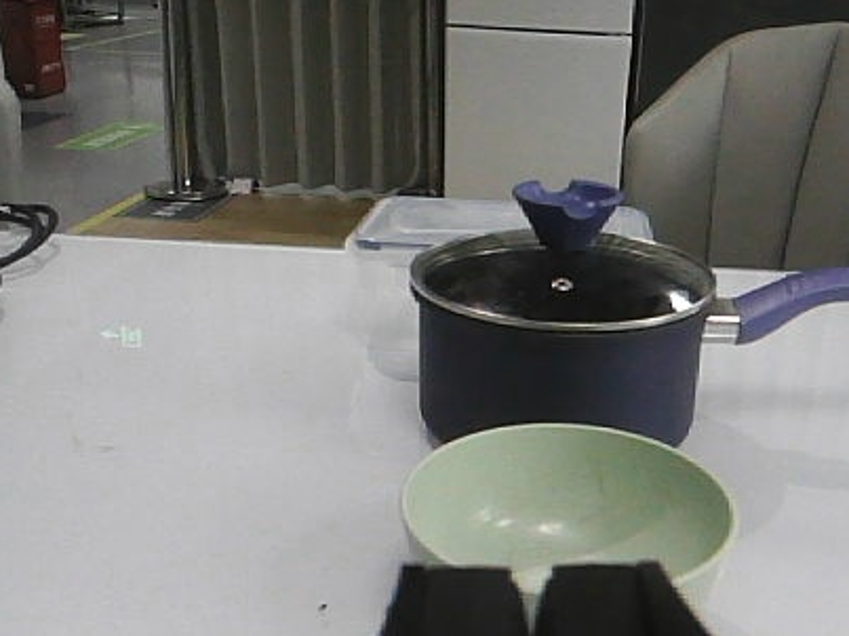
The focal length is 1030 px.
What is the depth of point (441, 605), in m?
0.103
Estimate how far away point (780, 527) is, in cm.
51.6
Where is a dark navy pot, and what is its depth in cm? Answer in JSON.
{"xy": [557, 363], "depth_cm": 51.8}
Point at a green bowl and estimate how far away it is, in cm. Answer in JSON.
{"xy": [567, 506], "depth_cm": 48.9}
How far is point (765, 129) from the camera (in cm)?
158.6
